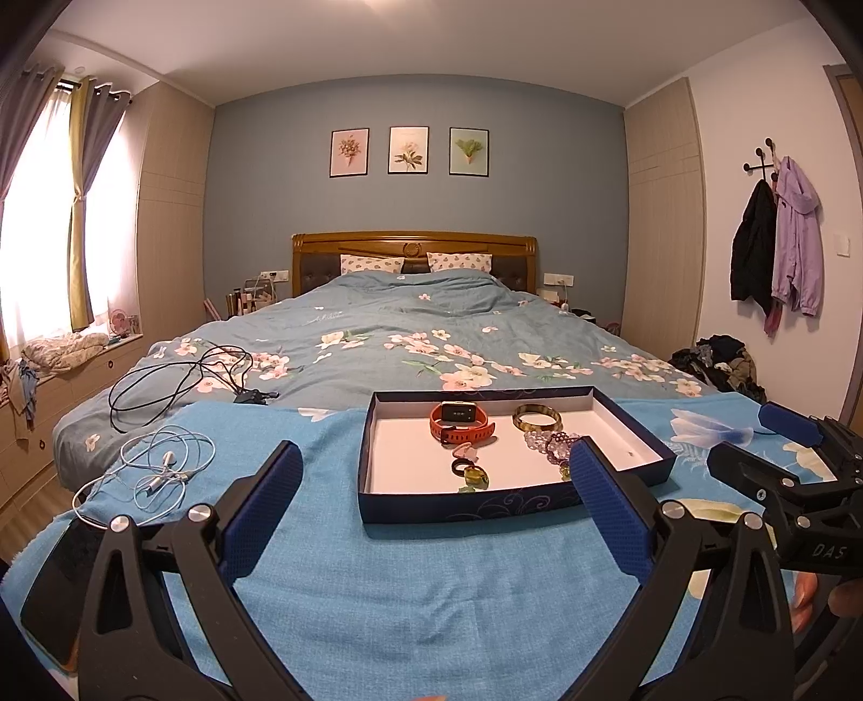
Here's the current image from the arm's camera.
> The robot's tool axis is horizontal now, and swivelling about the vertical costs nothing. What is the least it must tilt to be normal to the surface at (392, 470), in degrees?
89°
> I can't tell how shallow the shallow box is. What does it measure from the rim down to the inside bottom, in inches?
1.1 in
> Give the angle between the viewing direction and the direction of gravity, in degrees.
73°
